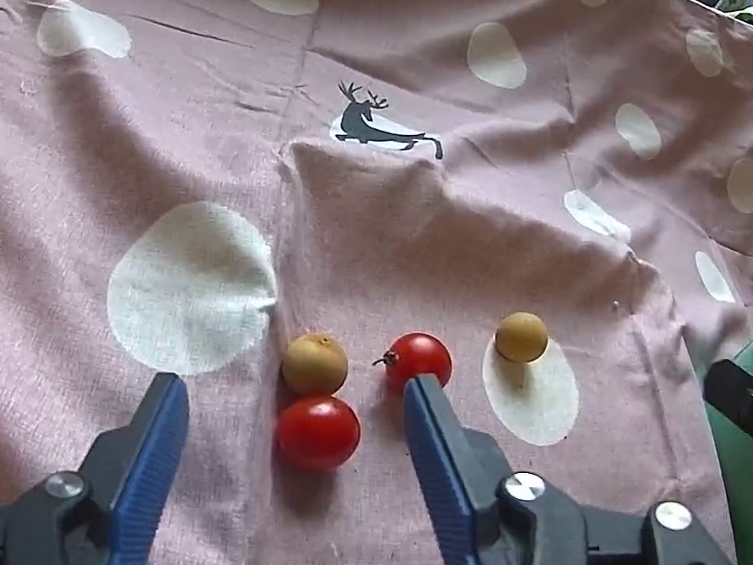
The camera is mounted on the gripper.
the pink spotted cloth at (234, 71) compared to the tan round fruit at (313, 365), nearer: the tan round fruit
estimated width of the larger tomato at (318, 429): 3.0cm
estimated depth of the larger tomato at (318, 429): 17.4cm
